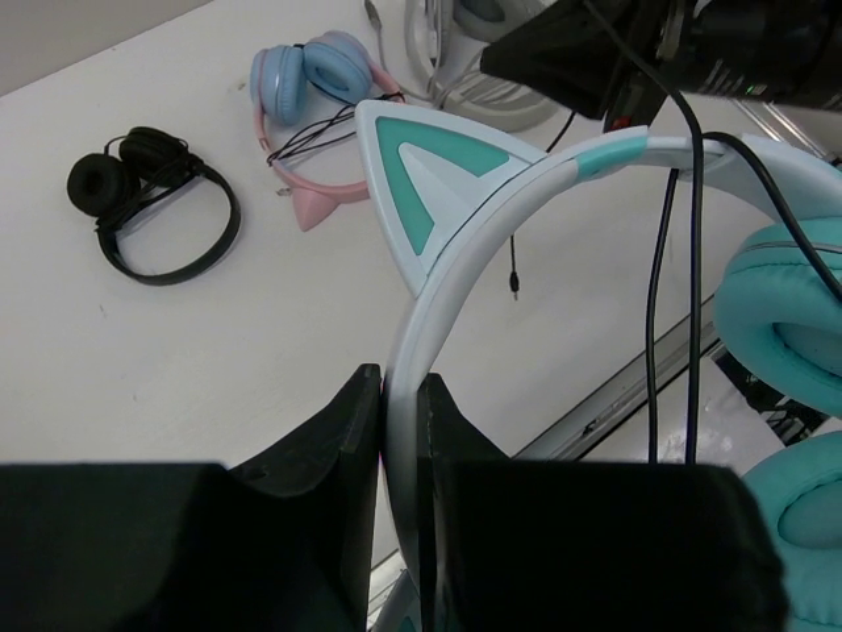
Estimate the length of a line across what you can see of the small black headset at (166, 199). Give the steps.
Real size ~ 14.2 cm
Opposite edges: (99, 242), (214, 170)
Size in the image = sqrt((214 - 99)**2 + (242 - 170)**2) = 136 px
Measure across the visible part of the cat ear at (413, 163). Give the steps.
Real size ~ 3.9 cm
Opposite edges: (355, 111), (470, 215)
Size in the image = sqrt((470 - 355)**2 + (215 - 111)**2) = 155 px
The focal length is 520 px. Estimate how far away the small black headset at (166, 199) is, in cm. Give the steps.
Distance = focal length * real size / size in the image = 520 * 14.2 / 136 = 54.3 cm
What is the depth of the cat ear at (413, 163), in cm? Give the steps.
Distance = focal length * real size / size in the image = 520 * 3.9 / 155 = 13.1 cm
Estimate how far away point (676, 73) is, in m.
0.244
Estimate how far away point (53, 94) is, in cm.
62.3
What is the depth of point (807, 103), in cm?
24.9
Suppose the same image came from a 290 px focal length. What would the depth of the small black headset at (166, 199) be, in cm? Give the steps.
Distance = focal length * real size / size in the image = 290 * 14.2 / 136 = 30.3 cm
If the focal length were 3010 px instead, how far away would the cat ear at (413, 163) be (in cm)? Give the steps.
Distance = focal length * real size / size in the image = 3010 * 3.9 / 155 = 75.7 cm
